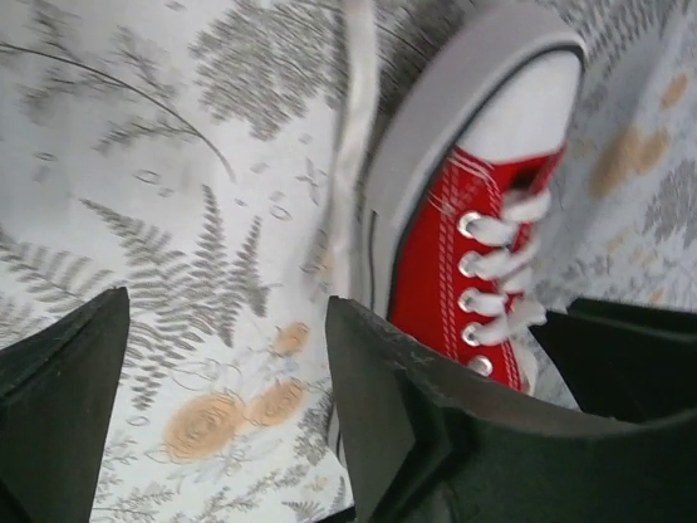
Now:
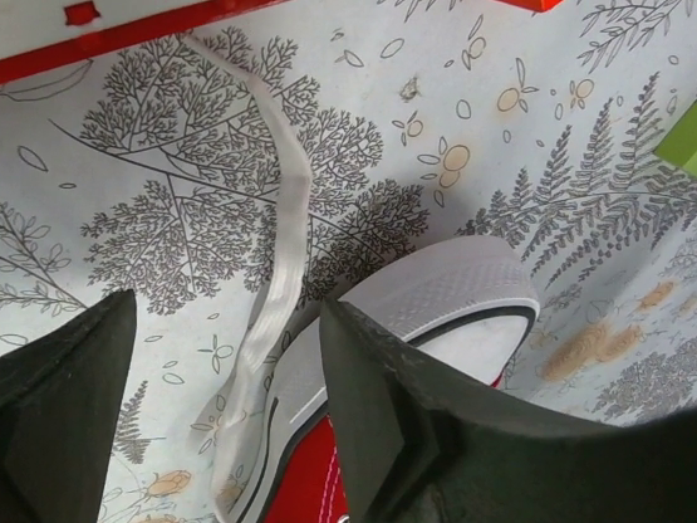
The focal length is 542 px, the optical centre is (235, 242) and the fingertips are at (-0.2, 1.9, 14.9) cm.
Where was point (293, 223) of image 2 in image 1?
[361, 20]
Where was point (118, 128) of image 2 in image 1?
out of view
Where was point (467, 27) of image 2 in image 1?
out of view
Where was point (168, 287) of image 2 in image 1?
[265, 108]
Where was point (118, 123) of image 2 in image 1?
out of view
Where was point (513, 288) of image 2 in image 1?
[560, 29]
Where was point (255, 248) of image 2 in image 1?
[330, 60]
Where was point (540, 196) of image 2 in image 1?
out of view
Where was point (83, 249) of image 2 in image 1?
[193, 72]
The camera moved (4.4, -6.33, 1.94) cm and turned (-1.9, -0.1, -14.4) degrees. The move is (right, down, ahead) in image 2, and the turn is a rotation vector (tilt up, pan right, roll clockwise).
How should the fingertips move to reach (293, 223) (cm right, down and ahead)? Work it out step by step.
Same point in image 1: (361, 20)
Lens distortion: small
Corrected for the turn = (361, 20) rotated by (1.9, 0.1, 14.4) degrees = (418, 38)
Shift in y = 38 - 223 = -185 px
Pixels from centre = 38 - 242 = -204 px
Depth = (focal length · move down - pixels from centre · move ahead) / shift = (542 · (-6.33) - (-204) · 1.94) / (-185) = (-3430.86 - (-395.76)) / (-185) = -3035.1 / (-185) = 16.4 cm
Right of the camera = (x - centre x) · depth / focal length = (293 - 235) · 16.4 / 542 = 1.8 cm
Down from the camera = (y - centre y) · depth / focal length = (223 - 242) · 16.4 / 542 = -0.6 cm
From the fingertips = (right, down, depth) - fingertips = (1.8, -0.6, 16.4) - (-0.2, 1.9, 14.9) = (2.0, -2.5, 1.5) cm
Between the fingers? no
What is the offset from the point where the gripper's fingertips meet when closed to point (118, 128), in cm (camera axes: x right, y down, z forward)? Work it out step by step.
Same point in image 1: out of view, so can't triangulate
Estimated depth ≈ 13.5 cm
Right of the camera = (x - centre x) · depth / focal length = (118 - 235) · 13.5 / 542 = -2.9 cm
Down from the camera = (y - centre y) · depth / focal length = (128 - 242) · 13.5 / 542 = -2.8 cm
From the fingertips = (right, down, depth) - fingertips = (-2.9, -2.8, 13.5) - (-0.2, 1.9, 14.9) = (-2.7, -4.7, -1.4) cm
Between the fingers? no
